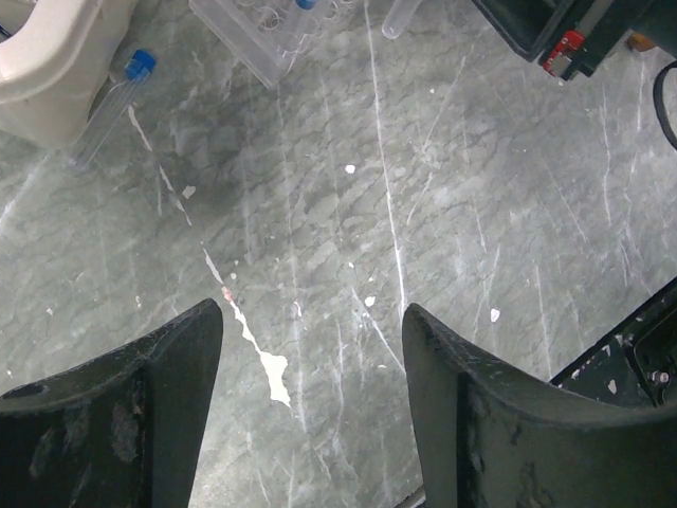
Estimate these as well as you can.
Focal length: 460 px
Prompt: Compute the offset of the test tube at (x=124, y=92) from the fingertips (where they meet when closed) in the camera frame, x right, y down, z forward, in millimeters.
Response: (-121, -119, 132)

